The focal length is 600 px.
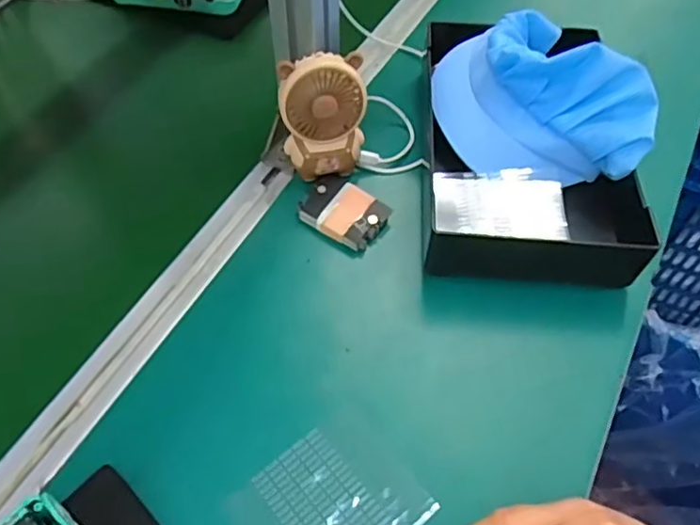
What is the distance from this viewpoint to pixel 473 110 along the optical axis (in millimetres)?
531

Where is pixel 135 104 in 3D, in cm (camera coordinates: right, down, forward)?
(-25.5, -18.7, 70.5)

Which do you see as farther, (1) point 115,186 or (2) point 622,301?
(1) point 115,186

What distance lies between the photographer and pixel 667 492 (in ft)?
2.616

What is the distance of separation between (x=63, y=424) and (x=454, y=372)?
0.286 metres

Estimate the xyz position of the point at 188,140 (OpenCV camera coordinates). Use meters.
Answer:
(-0.203, -0.153, 0.749)

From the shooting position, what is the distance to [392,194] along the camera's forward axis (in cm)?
54.1

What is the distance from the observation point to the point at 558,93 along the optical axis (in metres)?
0.504

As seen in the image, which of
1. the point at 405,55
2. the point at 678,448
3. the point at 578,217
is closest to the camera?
the point at 578,217

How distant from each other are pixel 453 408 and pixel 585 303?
0.139m

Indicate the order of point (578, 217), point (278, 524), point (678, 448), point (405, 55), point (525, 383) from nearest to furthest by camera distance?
point (278, 524) → point (525, 383) → point (578, 217) → point (405, 55) → point (678, 448)

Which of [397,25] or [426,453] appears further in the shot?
[397,25]

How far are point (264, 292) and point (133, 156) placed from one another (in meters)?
0.342

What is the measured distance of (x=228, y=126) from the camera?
758 mm

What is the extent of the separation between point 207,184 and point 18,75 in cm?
30.8

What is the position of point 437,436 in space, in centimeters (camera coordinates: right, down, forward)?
(6.2, 12.2, 43.2)

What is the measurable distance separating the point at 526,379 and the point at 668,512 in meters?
0.397

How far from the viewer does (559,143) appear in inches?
20.17

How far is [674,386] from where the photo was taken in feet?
2.124

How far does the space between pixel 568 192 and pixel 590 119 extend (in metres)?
0.068

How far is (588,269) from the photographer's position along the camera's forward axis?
489 millimetres

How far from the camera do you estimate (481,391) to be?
17.93 inches

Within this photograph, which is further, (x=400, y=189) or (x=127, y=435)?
(x=400, y=189)
